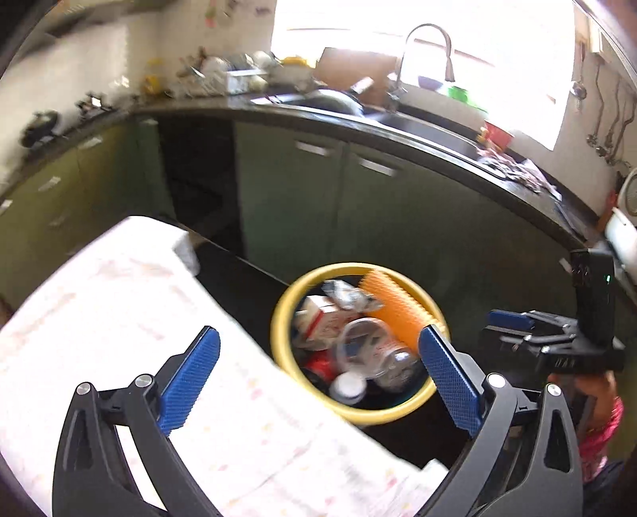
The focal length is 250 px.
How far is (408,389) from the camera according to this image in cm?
27.1

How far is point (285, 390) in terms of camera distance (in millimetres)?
189

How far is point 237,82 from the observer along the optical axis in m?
0.85

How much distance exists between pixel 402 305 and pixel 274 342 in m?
0.17

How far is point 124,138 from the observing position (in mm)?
913

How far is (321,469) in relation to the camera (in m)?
0.14

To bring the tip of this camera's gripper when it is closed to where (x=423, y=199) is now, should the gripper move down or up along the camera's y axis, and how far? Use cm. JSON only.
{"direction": "up", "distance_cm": 18.2}

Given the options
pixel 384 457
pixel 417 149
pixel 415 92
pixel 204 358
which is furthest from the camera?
pixel 415 92

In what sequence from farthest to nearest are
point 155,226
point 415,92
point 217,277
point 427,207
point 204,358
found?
point 217,277 → point 415,92 → point 427,207 → point 155,226 → point 204,358

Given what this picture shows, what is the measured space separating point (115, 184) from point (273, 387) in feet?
4.90

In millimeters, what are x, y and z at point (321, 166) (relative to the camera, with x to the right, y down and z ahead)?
(13, -256, 618)

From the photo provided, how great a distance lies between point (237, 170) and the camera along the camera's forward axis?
78.6 centimetres

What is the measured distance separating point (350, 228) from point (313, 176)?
0.18 metres

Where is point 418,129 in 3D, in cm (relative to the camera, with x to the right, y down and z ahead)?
(36.2, -46.9, 72.2)

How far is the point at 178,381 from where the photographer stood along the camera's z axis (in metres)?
0.07

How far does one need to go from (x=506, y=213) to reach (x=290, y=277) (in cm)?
81.8

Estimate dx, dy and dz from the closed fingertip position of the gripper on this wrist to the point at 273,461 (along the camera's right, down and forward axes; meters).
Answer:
(-0.033, 0.121, 0.011)

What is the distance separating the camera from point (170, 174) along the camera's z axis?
104.7 cm

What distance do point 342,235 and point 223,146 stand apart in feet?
1.71

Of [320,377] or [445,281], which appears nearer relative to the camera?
[320,377]

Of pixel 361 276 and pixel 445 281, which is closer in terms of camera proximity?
pixel 361 276

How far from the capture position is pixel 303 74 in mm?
918

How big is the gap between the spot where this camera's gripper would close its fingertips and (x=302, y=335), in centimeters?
19.1

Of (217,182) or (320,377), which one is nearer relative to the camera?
(320,377)

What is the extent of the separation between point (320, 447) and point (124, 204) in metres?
1.60

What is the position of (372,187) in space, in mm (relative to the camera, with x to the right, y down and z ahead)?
(139, -187, 580)

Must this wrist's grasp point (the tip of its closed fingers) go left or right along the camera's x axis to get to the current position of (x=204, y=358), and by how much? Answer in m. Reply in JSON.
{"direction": "left", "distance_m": 0.048}
